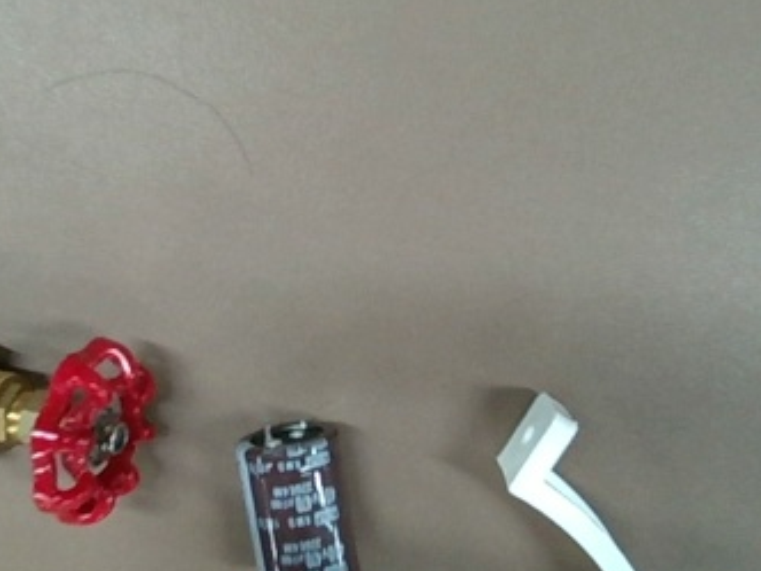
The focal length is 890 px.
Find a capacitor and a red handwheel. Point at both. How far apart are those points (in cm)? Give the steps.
Capacitor: pixel (306, 558), depth ≈ 24.6 cm
Red handwheel: pixel (92, 423), depth ≈ 23.6 cm
Gap in the image plane ≈ 6.9 cm
Depth gap = 24.6 - 23.6 = 1.0 cm
Straight-line distance = sqrt(gap in the image plane^2 + depth gap^2) = sqrt(6.9^2 + 1.0^2) = 7.0 cm
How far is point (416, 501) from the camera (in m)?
0.271
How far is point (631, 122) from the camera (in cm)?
25.1
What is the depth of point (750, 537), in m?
0.265
